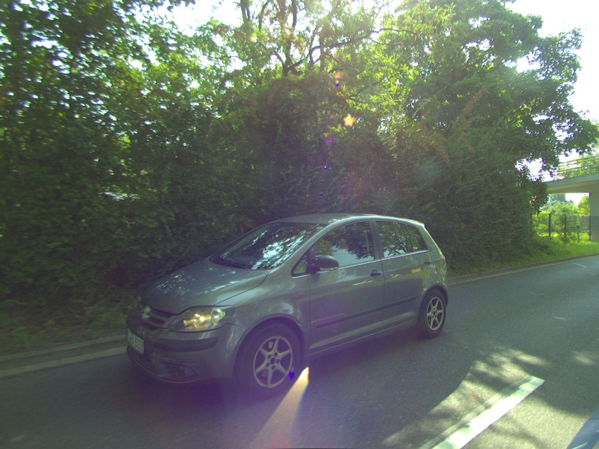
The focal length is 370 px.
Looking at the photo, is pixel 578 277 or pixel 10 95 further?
pixel 578 277

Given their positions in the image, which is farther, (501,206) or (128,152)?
(501,206)

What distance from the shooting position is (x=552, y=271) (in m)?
11.0

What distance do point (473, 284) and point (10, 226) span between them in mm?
8733

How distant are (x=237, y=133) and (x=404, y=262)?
160 inches

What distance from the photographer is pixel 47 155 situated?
4.72m

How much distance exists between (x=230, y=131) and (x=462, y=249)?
23.6 feet

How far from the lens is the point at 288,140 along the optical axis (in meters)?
6.96

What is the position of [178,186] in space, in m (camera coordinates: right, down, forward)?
(-1.80, -0.55, 5.62)

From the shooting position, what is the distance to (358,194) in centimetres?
766

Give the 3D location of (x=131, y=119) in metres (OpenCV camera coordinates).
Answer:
(-2.46, -1.49, 5.55)

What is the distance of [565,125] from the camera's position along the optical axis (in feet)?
50.3

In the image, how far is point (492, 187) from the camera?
11.4m

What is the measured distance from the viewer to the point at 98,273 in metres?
5.21

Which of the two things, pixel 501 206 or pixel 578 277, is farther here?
pixel 501 206

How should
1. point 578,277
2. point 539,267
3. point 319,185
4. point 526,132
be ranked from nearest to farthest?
1. point 319,185
2. point 578,277
3. point 539,267
4. point 526,132

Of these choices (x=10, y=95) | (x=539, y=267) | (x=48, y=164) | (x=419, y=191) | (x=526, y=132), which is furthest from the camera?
(x=526, y=132)

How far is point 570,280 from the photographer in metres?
9.26

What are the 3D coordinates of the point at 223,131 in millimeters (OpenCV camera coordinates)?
(-1362, -1608, 6720)

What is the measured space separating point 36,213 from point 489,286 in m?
8.52

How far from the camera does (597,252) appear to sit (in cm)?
1717

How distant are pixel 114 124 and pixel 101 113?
53cm

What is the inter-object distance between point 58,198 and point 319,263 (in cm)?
348
